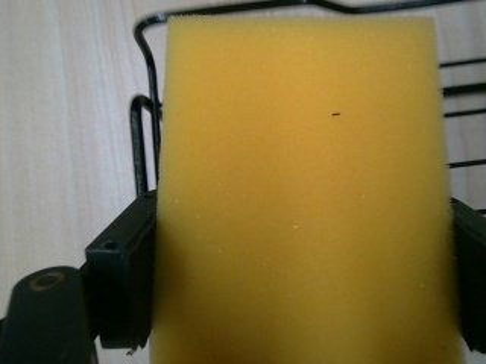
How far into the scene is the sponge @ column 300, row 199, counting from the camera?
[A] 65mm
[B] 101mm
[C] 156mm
[A] 65mm

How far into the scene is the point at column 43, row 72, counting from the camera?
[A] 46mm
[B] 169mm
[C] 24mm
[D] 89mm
[B] 169mm

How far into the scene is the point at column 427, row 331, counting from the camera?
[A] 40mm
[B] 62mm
[B] 62mm

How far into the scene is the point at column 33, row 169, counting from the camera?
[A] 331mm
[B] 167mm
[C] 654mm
[B] 167mm

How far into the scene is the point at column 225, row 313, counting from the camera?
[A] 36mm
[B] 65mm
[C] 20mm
[B] 65mm

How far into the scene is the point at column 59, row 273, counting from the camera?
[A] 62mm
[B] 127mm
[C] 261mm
[A] 62mm

